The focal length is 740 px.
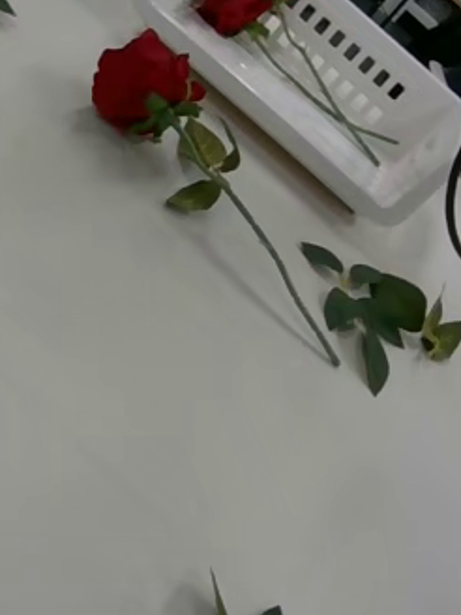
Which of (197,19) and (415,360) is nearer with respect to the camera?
(415,360)

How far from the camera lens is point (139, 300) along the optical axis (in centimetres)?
49.2

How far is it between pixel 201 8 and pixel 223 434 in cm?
60.2

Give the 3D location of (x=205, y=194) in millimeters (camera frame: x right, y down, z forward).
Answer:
(-22, -95, 614)

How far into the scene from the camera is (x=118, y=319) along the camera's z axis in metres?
0.47

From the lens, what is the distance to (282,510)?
1.491 ft

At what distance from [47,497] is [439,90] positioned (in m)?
0.75

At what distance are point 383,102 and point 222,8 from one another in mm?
241

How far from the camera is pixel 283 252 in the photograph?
65.5 centimetres

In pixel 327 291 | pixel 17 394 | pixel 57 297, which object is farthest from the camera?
pixel 327 291

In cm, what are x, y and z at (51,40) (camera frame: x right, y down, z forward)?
(-16.0, -24.0, 63.7)

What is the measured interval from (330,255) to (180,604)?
1.318 feet

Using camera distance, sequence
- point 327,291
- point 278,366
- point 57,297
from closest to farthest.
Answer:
point 57,297
point 278,366
point 327,291

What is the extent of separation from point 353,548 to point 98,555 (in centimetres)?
18.6

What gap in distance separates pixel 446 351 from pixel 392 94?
38.9 cm

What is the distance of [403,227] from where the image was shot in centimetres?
87.0

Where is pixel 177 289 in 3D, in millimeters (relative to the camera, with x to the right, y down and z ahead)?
(-39, -13, 525)

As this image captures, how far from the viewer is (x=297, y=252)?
669mm

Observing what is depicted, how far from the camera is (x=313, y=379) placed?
1.840 ft

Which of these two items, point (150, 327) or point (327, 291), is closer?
point (150, 327)

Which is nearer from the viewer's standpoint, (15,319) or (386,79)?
(15,319)

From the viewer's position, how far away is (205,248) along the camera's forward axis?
0.58 meters

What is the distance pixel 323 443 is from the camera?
52.0 cm
